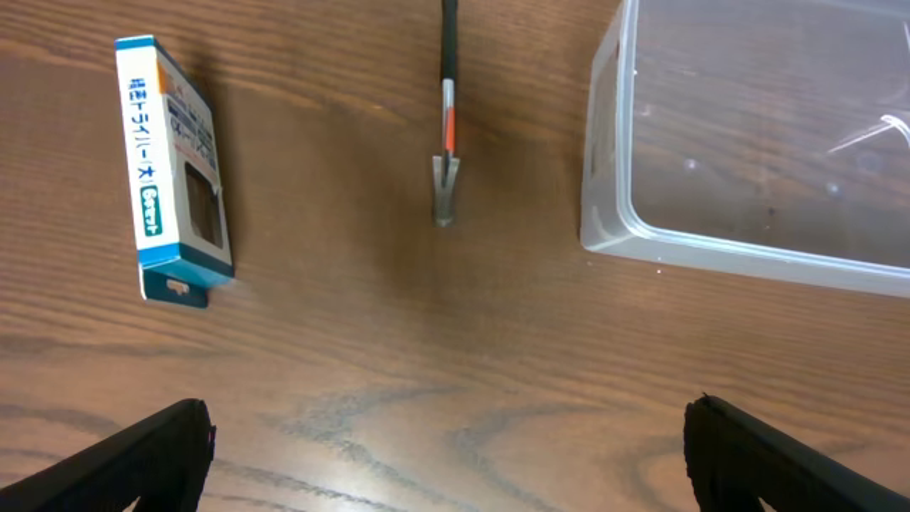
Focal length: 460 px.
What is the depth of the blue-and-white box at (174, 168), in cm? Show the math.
Real size ~ 15.2 cm
Opposite edges: (160, 45), (190, 305)
Size in pixels = sqrt((190 - 160)**2 + (305 - 45)**2) = 262 px
Distance from the camera = focal length * real size / size in pixels = 460 * 15.2 / 262 = 26.7 cm
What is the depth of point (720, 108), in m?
0.370
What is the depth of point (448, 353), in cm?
31.3
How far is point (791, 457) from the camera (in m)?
0.067
